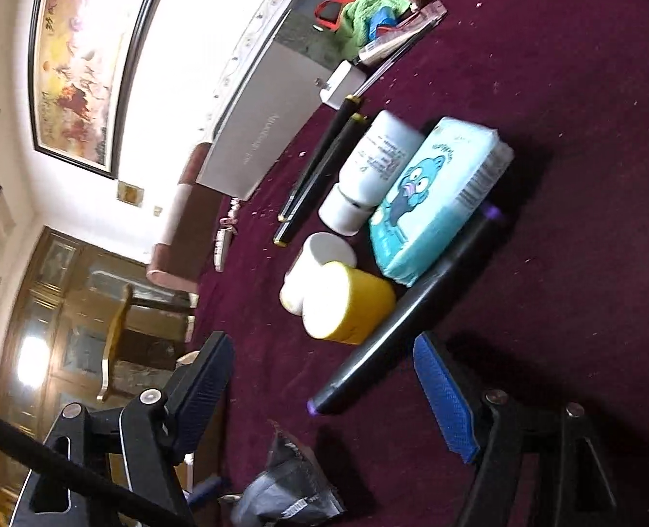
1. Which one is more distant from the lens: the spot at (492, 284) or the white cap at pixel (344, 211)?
The white cap at pixel (344, 211) is more distant.
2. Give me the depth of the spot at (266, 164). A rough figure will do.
Around 44cm.
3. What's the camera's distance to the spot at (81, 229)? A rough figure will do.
Somewhere near 263cm.
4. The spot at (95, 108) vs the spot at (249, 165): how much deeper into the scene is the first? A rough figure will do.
by 98cm
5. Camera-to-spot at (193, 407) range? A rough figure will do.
Roughly 7cm from the viewpoint.
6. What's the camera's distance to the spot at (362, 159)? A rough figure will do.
That's 18cm.
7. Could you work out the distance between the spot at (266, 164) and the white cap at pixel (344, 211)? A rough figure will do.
Roughly 30cm in a straight line.
